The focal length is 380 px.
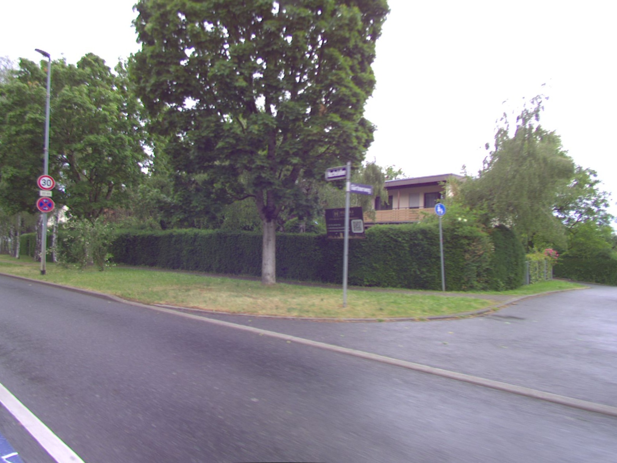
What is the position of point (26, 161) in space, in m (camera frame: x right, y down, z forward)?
(-15.07, -3.62, 19.61)

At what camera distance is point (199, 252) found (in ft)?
68.8

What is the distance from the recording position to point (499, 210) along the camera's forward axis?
1570 cm

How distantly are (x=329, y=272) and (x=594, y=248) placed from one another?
103 ft

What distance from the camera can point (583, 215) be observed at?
121 ft

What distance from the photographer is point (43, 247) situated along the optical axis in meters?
36.7

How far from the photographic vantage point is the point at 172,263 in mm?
22359

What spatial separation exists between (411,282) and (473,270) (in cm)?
259

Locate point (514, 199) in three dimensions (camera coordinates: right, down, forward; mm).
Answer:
(8760, -1342, 17054)

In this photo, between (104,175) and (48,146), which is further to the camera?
(104,175)

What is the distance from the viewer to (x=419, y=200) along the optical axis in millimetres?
28330

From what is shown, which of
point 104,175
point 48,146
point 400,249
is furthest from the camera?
point 104,175

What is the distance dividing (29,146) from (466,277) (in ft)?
71.8

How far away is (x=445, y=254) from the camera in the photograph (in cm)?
1505

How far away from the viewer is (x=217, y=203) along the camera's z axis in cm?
1202

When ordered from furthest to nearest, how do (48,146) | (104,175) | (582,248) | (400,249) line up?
(582,248), (104,175), (48,146), (400,249)

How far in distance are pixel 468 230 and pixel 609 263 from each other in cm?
2661

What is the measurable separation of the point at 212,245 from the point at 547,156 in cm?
1555

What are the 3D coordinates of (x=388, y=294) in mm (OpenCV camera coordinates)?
(2412, 1857, 11878)

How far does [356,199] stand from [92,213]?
1426 centimetres

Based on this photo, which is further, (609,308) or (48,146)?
(48,146)

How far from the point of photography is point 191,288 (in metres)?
11.8

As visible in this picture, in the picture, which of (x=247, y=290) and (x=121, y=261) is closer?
(x=247, y=290)
